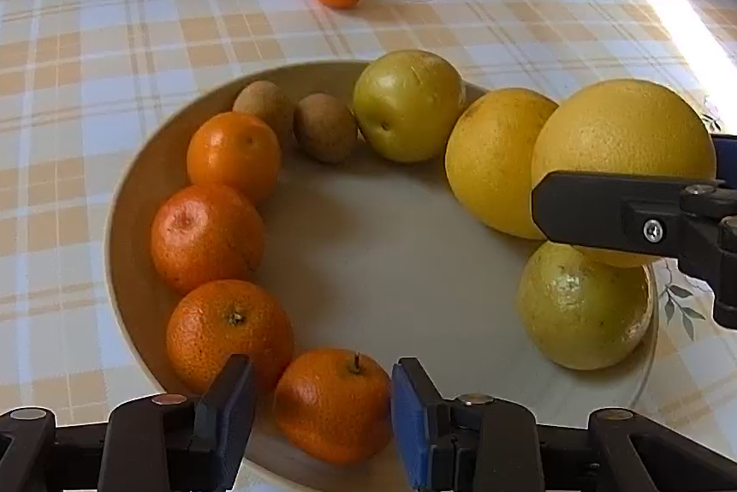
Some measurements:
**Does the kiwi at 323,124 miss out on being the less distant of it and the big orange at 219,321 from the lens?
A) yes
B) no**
A

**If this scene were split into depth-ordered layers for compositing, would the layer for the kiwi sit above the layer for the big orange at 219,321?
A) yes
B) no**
B

